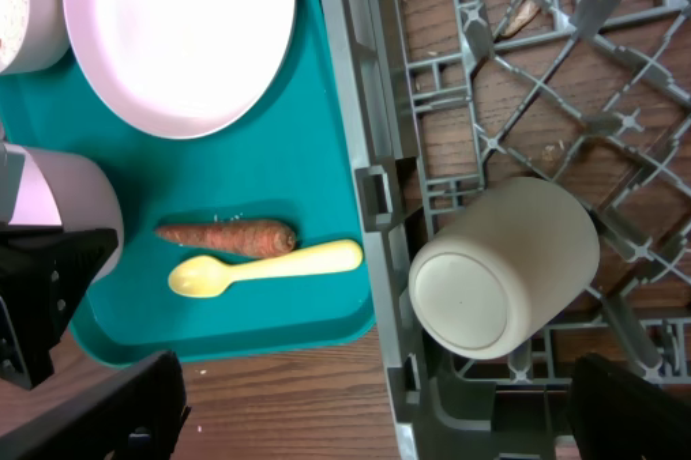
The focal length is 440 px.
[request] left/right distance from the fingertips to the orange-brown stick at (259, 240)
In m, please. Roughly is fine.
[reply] left: 0.08m
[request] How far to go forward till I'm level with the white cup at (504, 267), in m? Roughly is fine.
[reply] 0.07m
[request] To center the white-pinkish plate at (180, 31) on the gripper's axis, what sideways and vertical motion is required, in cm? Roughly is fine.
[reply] left: 14cm / up: 6cm
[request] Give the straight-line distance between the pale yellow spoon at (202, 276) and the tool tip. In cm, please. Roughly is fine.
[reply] 28cm
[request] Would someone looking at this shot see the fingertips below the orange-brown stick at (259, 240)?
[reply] yes
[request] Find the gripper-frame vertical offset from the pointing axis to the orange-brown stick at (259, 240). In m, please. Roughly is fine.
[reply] down: 0.07m
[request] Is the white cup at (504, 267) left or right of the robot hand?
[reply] right
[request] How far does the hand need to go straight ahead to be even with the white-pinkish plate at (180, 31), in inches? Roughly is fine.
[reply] 11in
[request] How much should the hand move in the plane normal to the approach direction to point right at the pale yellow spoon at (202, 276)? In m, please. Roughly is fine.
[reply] left: 0.13m / down: 0.11m
